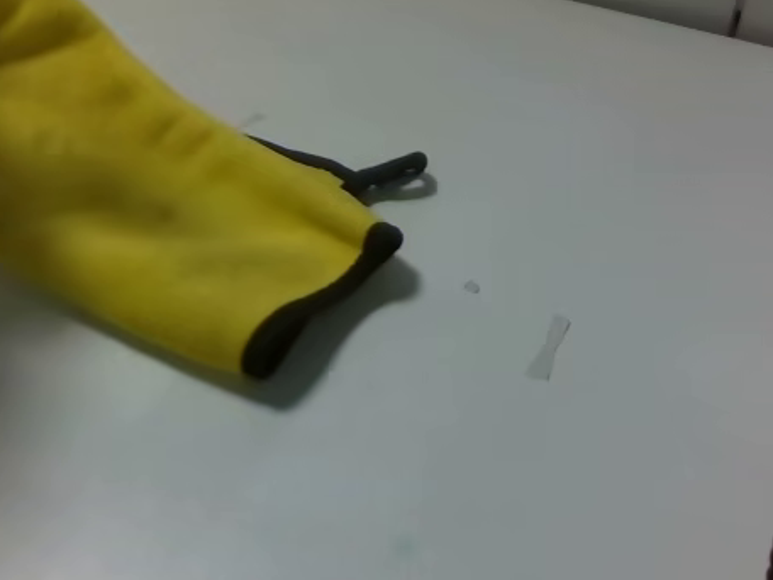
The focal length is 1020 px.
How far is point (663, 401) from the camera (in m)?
0.455
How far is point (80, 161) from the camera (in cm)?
49.0
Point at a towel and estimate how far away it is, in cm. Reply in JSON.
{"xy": [109, 194], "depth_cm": 49.5}
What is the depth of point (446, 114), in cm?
59.8
